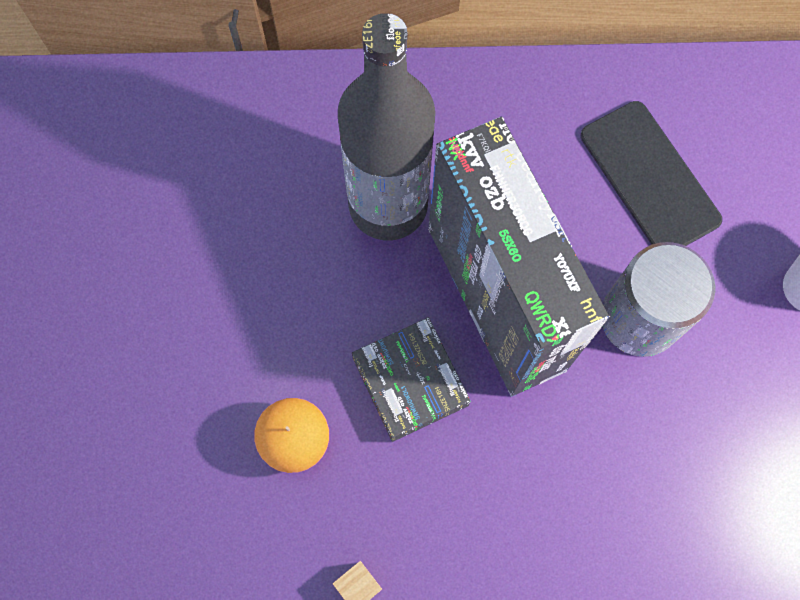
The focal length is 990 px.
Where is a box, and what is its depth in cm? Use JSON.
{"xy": [410, 379], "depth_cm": 87.0}
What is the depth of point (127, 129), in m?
0.97
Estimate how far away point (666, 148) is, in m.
0.95
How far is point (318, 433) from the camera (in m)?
0.83
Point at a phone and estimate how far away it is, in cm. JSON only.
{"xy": [650, 176], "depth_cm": 94.6}
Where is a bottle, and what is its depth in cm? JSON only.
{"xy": [386, 136], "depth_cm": 74.0}
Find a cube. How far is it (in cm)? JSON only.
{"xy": [357, 584], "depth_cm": 82.1}
